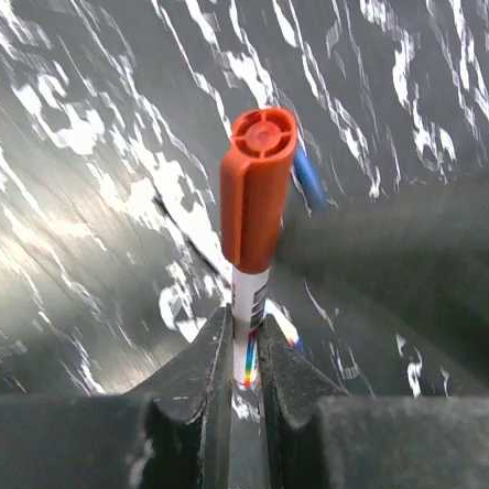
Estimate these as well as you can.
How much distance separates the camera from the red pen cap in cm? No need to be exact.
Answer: About 8 centimetres
